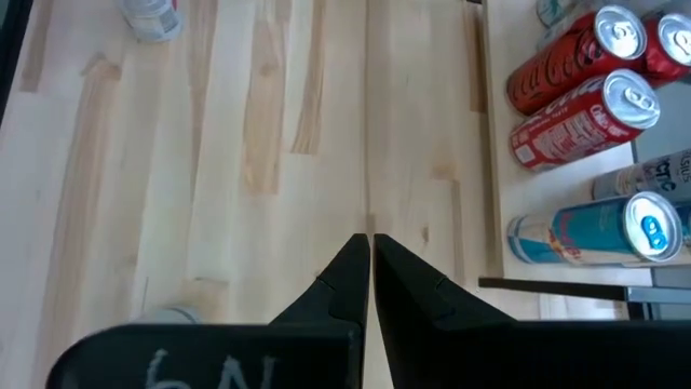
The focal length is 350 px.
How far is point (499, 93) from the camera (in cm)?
42.4
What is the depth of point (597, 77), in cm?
30.8
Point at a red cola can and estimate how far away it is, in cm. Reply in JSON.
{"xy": [603, 113], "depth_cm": 29.6}
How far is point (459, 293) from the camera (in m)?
0.068
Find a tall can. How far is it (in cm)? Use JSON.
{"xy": [618, 231], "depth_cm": 26.1}
